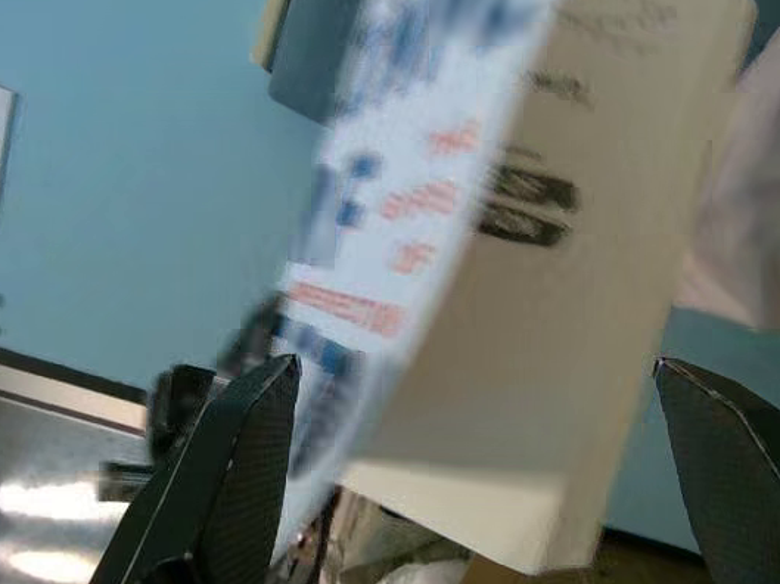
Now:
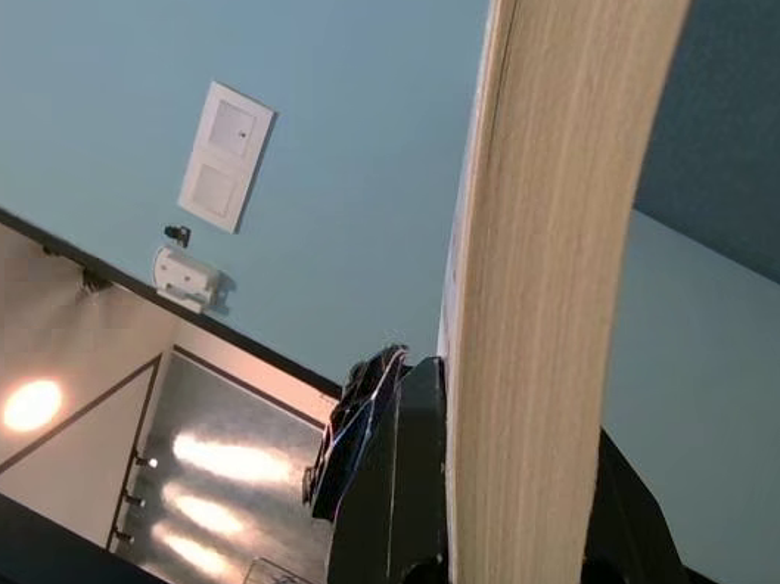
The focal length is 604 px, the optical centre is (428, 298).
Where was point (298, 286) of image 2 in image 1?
[81, 289]
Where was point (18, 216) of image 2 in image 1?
out of view
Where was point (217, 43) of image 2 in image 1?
out of view
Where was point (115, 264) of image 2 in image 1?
out of view
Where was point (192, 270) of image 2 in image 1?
out of view
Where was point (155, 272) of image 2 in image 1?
out of view
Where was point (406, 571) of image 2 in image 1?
on the gripper
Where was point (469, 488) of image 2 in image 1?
moved
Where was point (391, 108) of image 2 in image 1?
[149, 80]
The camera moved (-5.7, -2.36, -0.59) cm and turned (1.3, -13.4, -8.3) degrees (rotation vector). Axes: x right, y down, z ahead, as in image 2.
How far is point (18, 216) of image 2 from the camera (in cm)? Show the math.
In image 1: out of view, so can't triangulate
Estimated depth ~ 84.2 cm
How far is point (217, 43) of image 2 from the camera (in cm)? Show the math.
In image 1: out of view, so can't triangulate
Estimated depth ~ 67.4 cm
